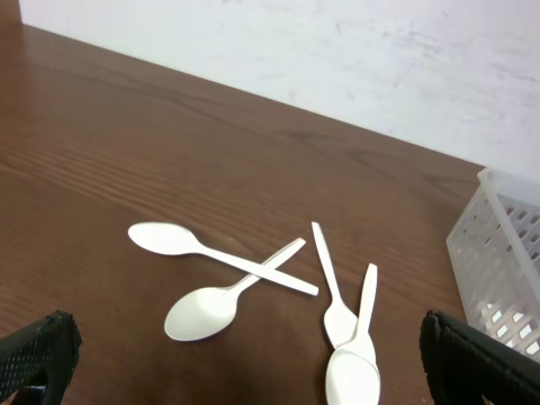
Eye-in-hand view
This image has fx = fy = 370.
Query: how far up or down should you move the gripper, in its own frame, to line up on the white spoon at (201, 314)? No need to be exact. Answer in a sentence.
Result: Go 112 mm down.
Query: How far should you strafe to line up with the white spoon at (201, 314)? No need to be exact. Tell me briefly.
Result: For the white spoon at (201, 314): 30 mm left.
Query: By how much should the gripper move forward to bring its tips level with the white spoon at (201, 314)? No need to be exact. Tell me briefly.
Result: Around 126 mm to go.
